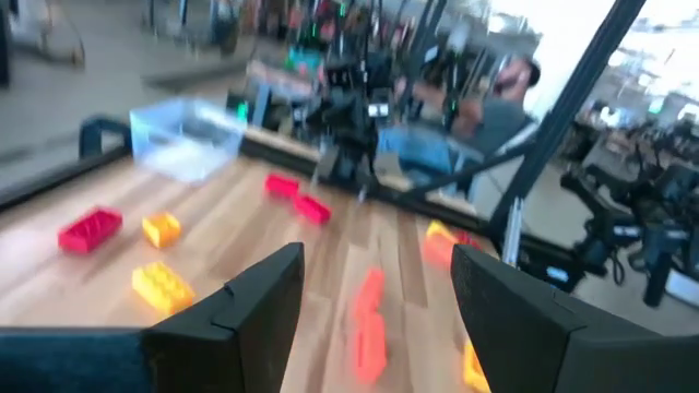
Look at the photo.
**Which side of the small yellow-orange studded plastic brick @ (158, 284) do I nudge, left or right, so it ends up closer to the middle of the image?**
left

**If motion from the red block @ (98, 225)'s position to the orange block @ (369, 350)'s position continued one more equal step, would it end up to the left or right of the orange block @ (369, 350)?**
right

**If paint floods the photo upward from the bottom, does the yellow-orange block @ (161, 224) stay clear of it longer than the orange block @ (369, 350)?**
yes

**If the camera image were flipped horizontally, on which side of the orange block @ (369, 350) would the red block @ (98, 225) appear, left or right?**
right

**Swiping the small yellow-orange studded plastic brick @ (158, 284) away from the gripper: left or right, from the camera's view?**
left

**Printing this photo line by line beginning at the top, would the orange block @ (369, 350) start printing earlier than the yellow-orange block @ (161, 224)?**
no

